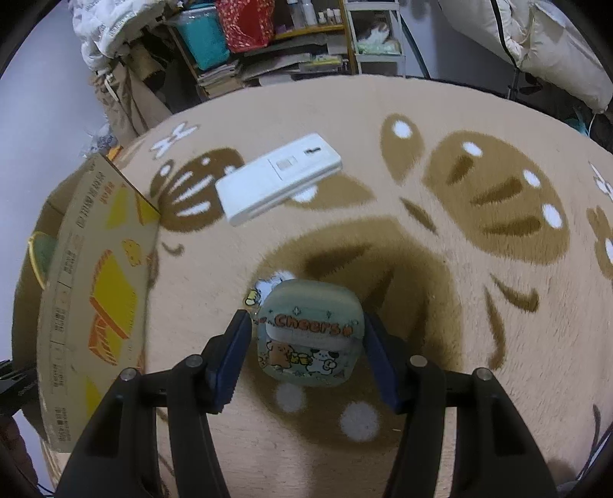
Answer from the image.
checking depth order, the surface at (338, 186) or the surface at (433, 297) nearer the camera?
A) the surface at (338, 186)
B) the surface at (433, 297)
Answer:
B)
Given 40 centimeters, is the surface at (352, 197) nearer the camera than that?
A) Yes
B) No
Answer:
A)
How far off is the butterfly-patterned beige carpet located at (460, 307) from whoever took this picture?
A) 26.0 centimeters
B) 12.5 centimeters
C) 6.0 centimeters
Answer:
B)
Need depth of the surface at (171, 172) from the camera.
A) 18.0 centimeters
B) 35.4 centimeters
C) 25.2 centimeters
Answer:
C)
Which is closer to where the photo was taken from, the surface at (251, 210) or the surface at (278, 131)?
A) the surface at (251, 210)
B) the surface at (278, 131)
Answer:
A)
Estimate depth: the surface at (280, 100).
A) 28.2 centimeters
B) 56.1 centimeters
Answer:
A)
Could you tell me how far apart the surface at (433, 297) and the butterfly-patterned beige carpet located at (460, 307) really are? Answer in centimetres.
Answer:
2.0 centimeters
